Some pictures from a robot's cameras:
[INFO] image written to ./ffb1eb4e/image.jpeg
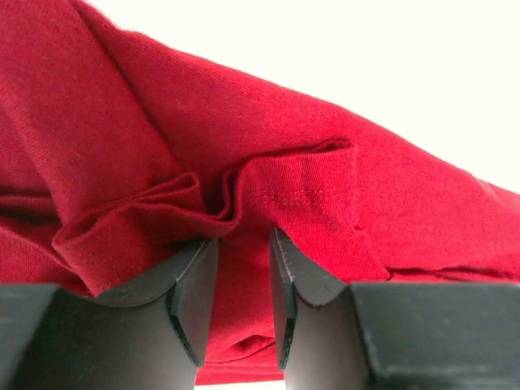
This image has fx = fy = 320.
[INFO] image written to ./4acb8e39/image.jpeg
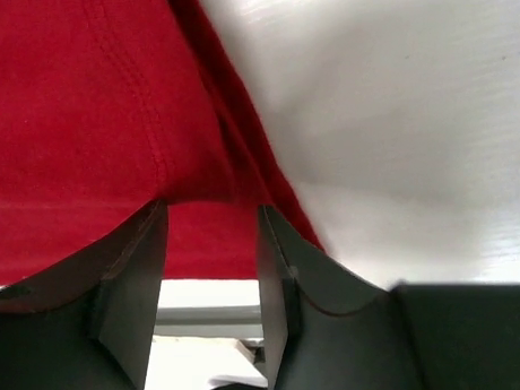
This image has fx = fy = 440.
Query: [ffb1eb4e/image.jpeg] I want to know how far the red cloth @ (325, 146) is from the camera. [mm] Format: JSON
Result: {"result_mm": 136}
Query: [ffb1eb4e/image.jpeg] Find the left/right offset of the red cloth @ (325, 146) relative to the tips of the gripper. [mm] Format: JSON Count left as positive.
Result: {"left_mm": -36}
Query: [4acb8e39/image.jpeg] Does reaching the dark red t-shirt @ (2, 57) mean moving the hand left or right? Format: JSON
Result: {"result": "left"}
